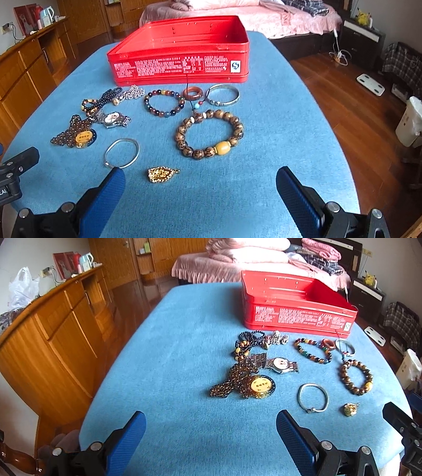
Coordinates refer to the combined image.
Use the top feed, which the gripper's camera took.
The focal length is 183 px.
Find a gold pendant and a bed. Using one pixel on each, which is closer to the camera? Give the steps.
Gold pendant: at (163, 174), depth ≈ 17.4 cm
Bed: at (245, 13), depth ≈ 106.6 cm
Comparison: 17.4 < 106.6
Closer: gold pendant
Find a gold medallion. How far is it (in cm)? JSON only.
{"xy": [83, 139], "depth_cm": 21.6}
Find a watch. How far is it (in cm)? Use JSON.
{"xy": [113, 118], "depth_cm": 24.2}
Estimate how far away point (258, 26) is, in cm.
109.3
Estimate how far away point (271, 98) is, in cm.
25.4
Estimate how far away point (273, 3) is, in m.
1.228
